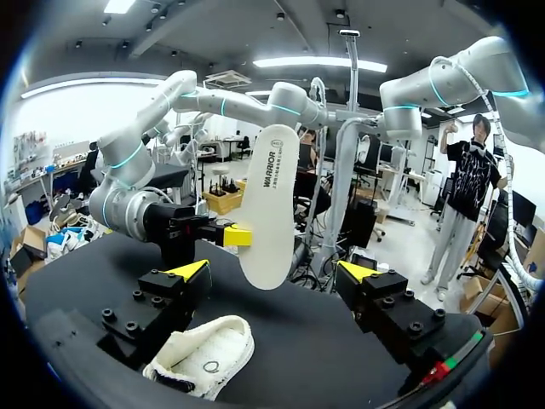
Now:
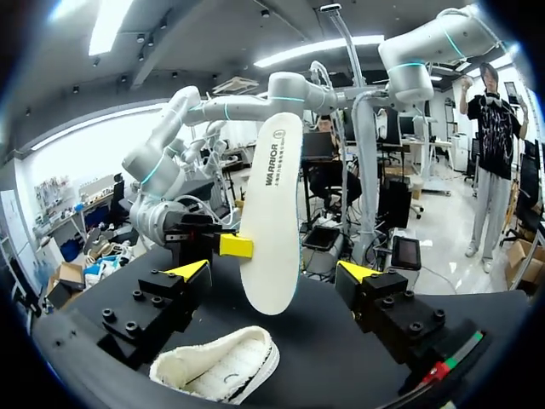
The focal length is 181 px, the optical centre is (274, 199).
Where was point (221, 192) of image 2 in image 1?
[192, 182]
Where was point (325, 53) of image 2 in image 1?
[325, 68]
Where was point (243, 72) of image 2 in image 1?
[239, 67]
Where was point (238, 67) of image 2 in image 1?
[236, 61]
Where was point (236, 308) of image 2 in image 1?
[211, 297]
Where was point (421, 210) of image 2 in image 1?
[382, 234]
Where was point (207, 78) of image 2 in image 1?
[203, 65]
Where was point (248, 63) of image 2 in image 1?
[247, 60]
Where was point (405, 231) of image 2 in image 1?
[365, 251]
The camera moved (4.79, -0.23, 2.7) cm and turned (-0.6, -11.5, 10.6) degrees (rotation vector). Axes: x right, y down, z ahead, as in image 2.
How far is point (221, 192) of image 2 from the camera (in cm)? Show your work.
Same point in image 1: (192, 182)
Lens distortion: too large to triangulate
Estimated depth ≈ 211.7 cm
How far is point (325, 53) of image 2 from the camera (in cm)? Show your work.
Same point in image 1: (325, 68)
Lens distortion: too large to triangulate
Estimated depth ≈ 317.5 cm
